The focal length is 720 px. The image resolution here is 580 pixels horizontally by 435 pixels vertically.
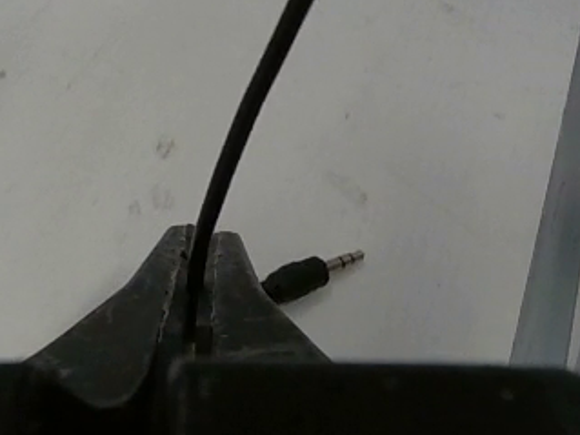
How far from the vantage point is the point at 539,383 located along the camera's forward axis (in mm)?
35

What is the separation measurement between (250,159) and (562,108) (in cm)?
11.8

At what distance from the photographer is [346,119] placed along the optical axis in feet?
0.705

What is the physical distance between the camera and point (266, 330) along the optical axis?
92 millimetres

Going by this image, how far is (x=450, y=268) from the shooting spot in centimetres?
20.1

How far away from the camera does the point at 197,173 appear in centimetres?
18.9

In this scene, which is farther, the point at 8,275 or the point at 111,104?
the point at 111,104

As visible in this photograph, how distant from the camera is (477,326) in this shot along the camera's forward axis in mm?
196

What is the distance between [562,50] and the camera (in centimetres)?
26.3

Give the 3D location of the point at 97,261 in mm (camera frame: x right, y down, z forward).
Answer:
(-46, 10, 169)

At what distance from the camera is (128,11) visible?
20.7 cm

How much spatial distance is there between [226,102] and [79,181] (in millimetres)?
50

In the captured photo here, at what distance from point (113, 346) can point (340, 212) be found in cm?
12.0

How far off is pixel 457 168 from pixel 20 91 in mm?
128

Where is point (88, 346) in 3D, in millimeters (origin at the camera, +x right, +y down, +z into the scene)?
(-24, 15, 85)

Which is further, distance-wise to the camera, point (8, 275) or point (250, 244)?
point (250, 244)

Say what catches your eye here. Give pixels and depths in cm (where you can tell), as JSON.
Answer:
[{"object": "thin black cord", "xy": [282, 46]}, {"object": "plug", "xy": [313, 268], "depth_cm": 18.0}]

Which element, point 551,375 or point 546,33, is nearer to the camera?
point 551,375
